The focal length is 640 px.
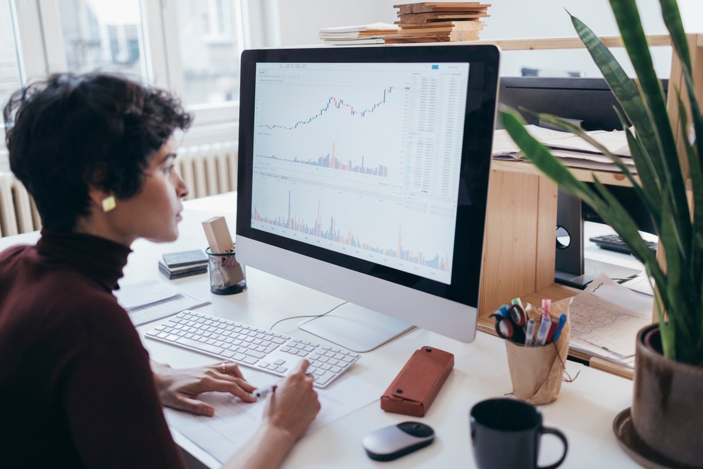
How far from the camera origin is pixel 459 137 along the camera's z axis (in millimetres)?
871

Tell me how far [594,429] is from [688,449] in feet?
0.43

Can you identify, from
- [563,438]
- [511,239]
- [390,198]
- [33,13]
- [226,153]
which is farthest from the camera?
[226,153]

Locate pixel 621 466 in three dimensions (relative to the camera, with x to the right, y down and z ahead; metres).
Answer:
(0.31, 0.27, 0.74)

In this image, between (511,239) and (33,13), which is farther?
(33,13)

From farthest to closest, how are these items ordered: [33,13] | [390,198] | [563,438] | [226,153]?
[226,153] → [33,13] → [390,198] → [563,438]

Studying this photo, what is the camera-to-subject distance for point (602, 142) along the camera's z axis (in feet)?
3.30

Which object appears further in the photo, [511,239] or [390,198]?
[511,239]

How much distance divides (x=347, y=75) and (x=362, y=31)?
30 cm

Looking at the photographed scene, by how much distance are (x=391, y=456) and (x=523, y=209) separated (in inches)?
23.9

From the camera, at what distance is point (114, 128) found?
0.76 m

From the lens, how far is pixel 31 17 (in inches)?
107

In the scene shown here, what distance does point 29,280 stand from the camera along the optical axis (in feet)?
2.45

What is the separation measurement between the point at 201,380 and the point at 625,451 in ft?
1.84

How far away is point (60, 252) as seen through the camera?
0.77 m

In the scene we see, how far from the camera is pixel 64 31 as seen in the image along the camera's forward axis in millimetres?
2886

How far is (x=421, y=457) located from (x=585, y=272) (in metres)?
0.79

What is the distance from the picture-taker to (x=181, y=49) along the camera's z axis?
10.9 ft

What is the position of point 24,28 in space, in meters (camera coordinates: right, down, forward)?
(-1.38, -0.87, 2.69)

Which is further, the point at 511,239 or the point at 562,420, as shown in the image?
the point at 511,239

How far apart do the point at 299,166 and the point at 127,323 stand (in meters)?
0.49

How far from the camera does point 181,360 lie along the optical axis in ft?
3.41

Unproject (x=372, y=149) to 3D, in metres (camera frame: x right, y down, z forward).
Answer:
(0.03, -0.13, 0.99)
